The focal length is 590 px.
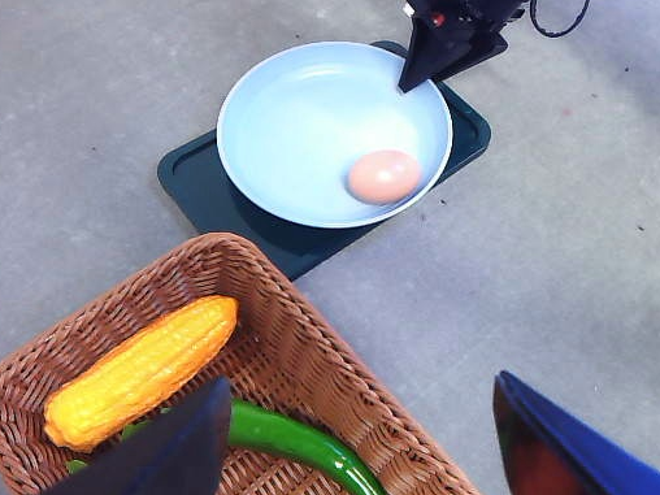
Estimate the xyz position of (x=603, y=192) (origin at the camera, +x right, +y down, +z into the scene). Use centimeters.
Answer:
(24.2, -4.8, 50.9)

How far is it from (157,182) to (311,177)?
134mm

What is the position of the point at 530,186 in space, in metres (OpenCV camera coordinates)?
(0.178, -0.054, 0.514)

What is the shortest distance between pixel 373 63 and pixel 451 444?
13.87 inches

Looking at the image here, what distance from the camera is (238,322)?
444 millimetres

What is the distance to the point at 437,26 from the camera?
0.492 meters

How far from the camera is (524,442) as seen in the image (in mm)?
104

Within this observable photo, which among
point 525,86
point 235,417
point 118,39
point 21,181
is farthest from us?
point 118,39

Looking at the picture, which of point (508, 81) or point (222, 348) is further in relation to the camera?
point (508, 81)

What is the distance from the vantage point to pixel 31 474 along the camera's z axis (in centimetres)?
34.8

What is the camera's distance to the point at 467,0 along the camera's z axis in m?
0.483

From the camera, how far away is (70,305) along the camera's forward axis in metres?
0.471

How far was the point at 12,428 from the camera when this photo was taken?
368 mm

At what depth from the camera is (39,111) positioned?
57.3 cm

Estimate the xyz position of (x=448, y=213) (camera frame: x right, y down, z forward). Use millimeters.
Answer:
(103, -29, 503)

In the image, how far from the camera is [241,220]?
0.501m

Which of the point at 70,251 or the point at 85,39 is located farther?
the point at 85,39

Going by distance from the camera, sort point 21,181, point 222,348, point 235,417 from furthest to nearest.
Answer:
point 21,181
point 222,348
point 235,417

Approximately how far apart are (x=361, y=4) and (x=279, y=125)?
19.3cm

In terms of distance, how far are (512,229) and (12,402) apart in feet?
1.258

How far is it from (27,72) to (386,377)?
45.9 cm

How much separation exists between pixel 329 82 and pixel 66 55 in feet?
0.870

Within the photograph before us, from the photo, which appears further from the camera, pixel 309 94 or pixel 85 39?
pixel 85 39
